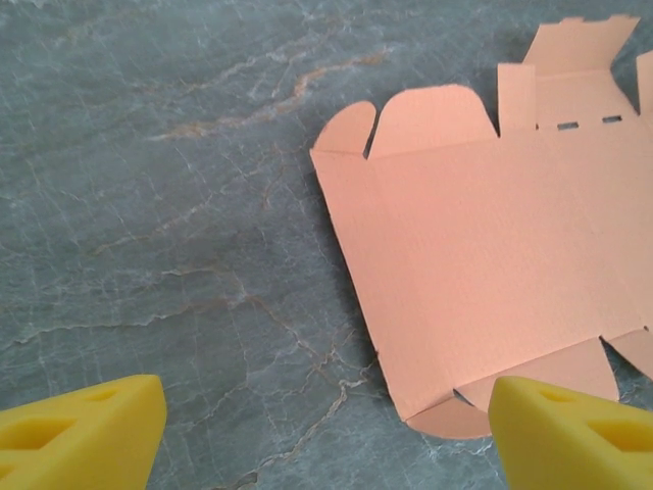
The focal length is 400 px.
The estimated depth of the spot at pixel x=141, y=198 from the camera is 20.8 cm.
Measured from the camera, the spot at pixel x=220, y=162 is 22.5 cm away.
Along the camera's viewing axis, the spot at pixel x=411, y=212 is 24.0 cm out.
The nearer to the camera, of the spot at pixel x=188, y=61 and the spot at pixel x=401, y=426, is the spot at pixel x=401, y=426.
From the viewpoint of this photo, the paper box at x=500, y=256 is 24.2 cm away.
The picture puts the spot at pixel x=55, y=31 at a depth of 23.4 cm.
